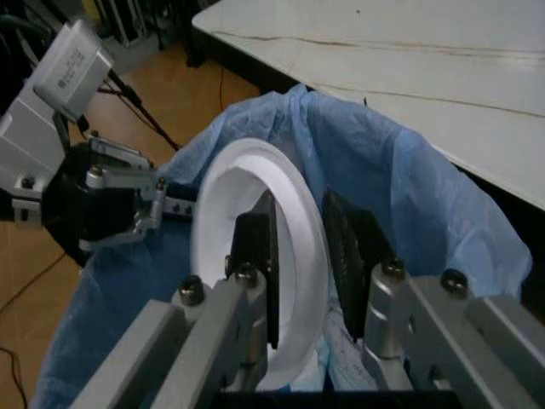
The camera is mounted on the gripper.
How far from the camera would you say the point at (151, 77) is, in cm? 223.9
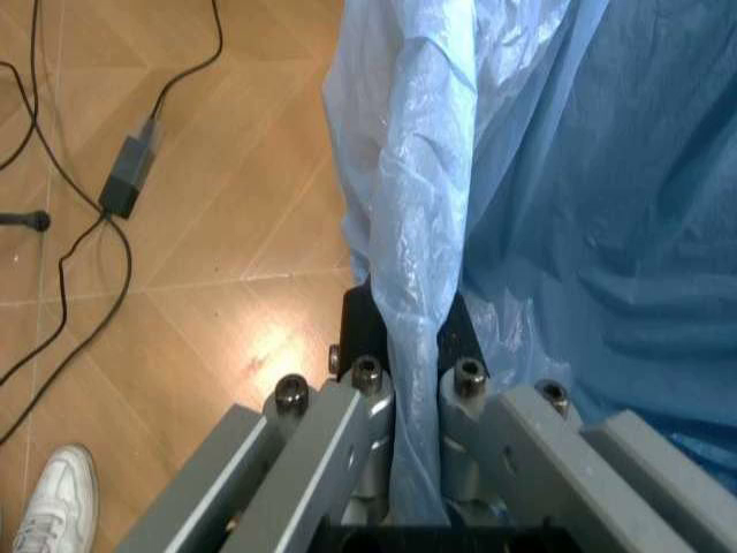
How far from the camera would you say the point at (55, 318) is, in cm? 73.5
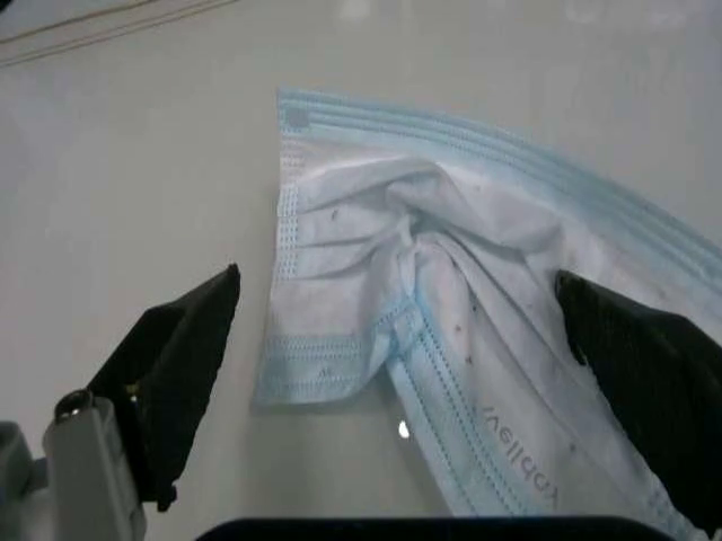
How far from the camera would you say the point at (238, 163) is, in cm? 18.1
